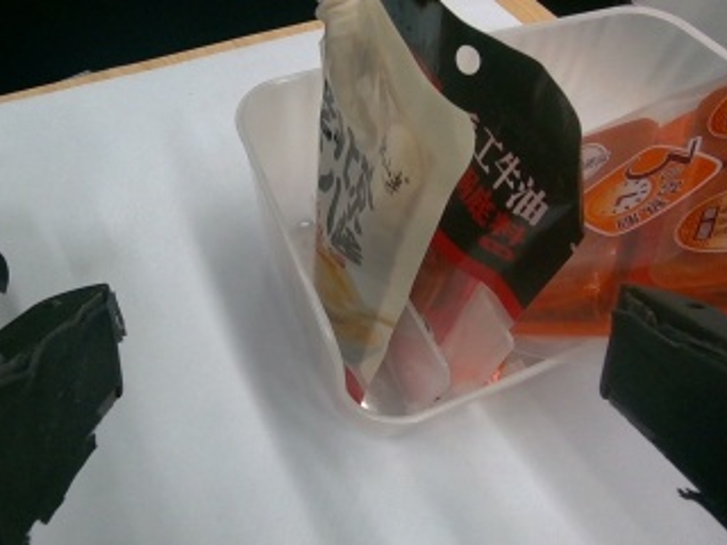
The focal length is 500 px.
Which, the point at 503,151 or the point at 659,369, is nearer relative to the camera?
the point at 659,369

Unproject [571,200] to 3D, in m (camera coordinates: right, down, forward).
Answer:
(0.051, -0.018, 0.127)

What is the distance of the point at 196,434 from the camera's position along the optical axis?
0.707ft

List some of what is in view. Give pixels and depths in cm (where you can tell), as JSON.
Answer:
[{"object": "cream-and-black pouch", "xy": [428, 194], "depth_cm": 10.6}, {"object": "clear plastic tub", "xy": [291, 146]}]

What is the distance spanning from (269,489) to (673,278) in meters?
0.175

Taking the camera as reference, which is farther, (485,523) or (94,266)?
(94,266)

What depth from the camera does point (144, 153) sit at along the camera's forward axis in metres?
0.299

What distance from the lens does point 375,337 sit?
17.2 cm

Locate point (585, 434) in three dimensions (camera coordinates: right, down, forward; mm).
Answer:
(101, 75, 237)

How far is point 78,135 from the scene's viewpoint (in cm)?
30.1

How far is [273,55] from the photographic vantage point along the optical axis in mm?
366

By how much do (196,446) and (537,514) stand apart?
150mm

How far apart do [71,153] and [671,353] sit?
32.5 centimetres

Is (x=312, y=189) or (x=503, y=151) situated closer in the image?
(x=503, y=151)

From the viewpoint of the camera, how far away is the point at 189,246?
26.7 centimetres

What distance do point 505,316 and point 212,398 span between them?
0.137m

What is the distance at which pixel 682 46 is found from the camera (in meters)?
0.263

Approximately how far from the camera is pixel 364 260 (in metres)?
0.146
